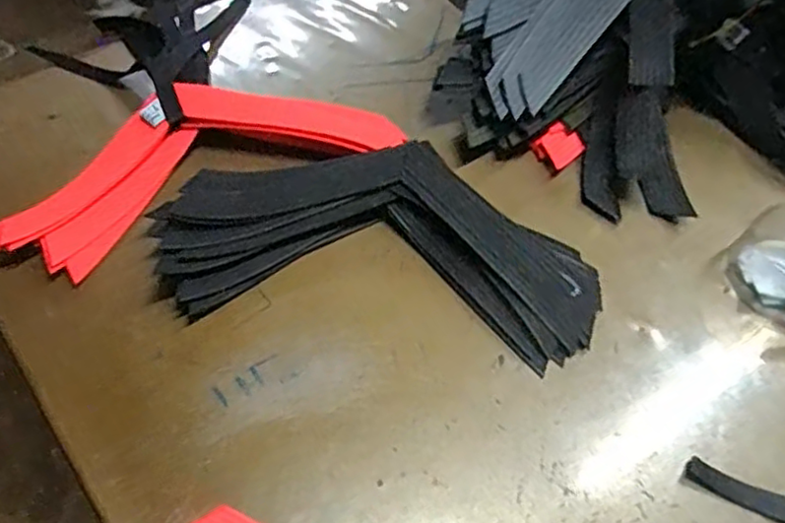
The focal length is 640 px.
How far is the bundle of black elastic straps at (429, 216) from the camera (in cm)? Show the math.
Endpoints: (150, 216), (600, 285)
Real size: about 35.3 cm
Size in pixels = sqrt((600 - 150)^2 + (285 - 216)^2) = 455 px
Distance = focal length * real size / size in pixels = 640 * 35.3 / 455 = 49.7 cm
